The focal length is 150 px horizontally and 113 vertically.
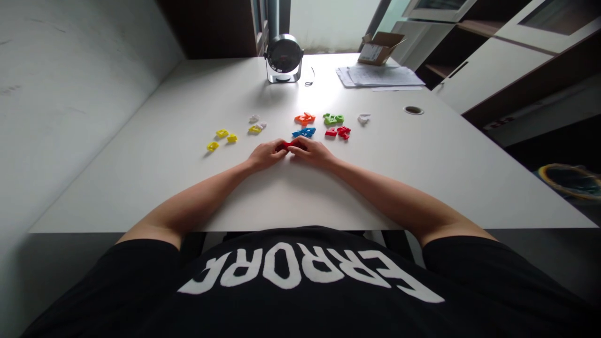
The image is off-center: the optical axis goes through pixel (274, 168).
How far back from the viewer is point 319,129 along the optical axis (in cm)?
50.1

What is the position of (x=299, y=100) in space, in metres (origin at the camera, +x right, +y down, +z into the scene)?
(0.103, -0.370, 0.601)

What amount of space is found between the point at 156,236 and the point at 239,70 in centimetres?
98.1

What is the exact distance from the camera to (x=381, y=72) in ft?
2.26

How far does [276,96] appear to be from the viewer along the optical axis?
63.1 cm

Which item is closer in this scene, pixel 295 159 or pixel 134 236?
pixel 134 236

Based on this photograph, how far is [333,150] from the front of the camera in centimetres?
44.0

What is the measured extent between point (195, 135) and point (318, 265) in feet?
1.80

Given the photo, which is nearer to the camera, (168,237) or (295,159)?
(168,237)

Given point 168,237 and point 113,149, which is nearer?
point 168,237

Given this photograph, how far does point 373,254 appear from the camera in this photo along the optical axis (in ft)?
0.81

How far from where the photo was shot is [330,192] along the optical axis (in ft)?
1.15

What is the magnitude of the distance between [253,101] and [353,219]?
64.5 centimetres

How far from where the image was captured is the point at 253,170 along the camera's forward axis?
0.37 meters

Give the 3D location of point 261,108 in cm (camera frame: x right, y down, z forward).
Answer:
(-5.2, -30.9, 57.4)

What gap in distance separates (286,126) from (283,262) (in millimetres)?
476

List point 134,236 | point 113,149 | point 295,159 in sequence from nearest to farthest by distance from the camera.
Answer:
1. point 134,236
2. point 295,159
3. point 113,149

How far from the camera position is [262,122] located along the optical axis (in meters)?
0.50

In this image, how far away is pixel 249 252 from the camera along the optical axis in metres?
0.26

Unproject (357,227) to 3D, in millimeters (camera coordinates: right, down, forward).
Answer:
(172, 163, 304)

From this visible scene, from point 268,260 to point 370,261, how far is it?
0.533 ft

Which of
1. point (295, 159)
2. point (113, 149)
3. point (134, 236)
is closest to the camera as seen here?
point (134, 236)

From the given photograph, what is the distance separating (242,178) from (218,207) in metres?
0.10
